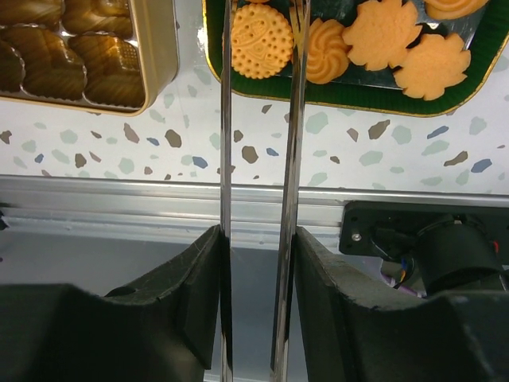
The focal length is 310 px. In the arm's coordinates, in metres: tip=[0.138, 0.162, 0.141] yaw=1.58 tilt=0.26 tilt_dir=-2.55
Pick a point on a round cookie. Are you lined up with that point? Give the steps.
Round cookie: at (262, 37)
Spot straight below the gripper: (283, 116)
Gap right in the image ≈ -0.014 m
Gap up in the image ≈ 0.062 m
Image right, in the arm's axes = (cos(yaw), sin(yaw)) = (cos(1.58), sin(1.58)) = (-0.009, 1.000)
Image up, in the arm's axes = (-sin(yaw), cos(yaw)) = (-1.000, -0.009)
Move = gap right * image right + gap up * image up = -0.014 * (-0.009, 1.000) + 0.062 * (-1.000, -0.009) = (-0.062, -0.015) m
Goal = tip + move = (0.138, 0.162) + (-0.062, -0.015) = (0.076, 0.147) m
Length of the move = sqrt((-0.062)^2 + (-0.015)^2) = 0.064 m
Lined up (within 0.02 m)? 0.064 >= 0.02, so no
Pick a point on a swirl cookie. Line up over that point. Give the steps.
Swirl cookie: at (328, 59)
Spot straight below the gripper: (283, 116)
Gap right in the image ≈ 0.029 m
Gap up in the image ≈ 0.051 m
Image right, in the arm's axes = (cos(yaw), sin(yaw)) = (cos(1.58), sin(1.58)) = (-0.009, 1.000)
Image up, in the arm's axes = (-sin(yaw), cos(yaw)) = (-1.000, -0.009)
Move = gap right * image right + gap up * image up = 0.029 * (-0.009, 1.000) + 0.051 * (-1.000, -0.009) = (-0.051, 0.029) m
Goal = tip + move = (0.138, 0.162) + (-0.051, 0.029) = (0.087, 0.191) m
Length of the move = sqrt((-0.051)^2 + 0.029^2) = 0.059 m
Lined up before moving (within 0.02 m)? 0.059 >= 0.02, so no
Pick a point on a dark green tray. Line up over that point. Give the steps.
Dark green tray: at (491, 35)
Spot straight below the gripper: (283, 116)
Gap right in the image ≈ 0.125 m
Gap up in the image ≈ 0.067 m
Image right, in the arm's axes = (cos(yaw), sin(yaw)) = (cos(1.58), sin(1.58)) = (-0.009, 1.000)
Image up, in the arm's axes = (-sin(yaw), cos(yaw)) = (-1.000, -0.009)
Move = gap right * image right + gap up * image up = 0.125 * (-0.009, 1.000) + 0.067 * (-1.000, -0.009) = (-0.068, 0.124) m
Goal = tip + move = (0.138, 0.162) + (-0.068, 0.124) = (0.070, 0.286) m
Length of the move = sqrt((-0.068)^2 + 0.124^2) = 0.141 m
Lined up before moving (within 0.02 m)? 0.141 >= 0.02, so no
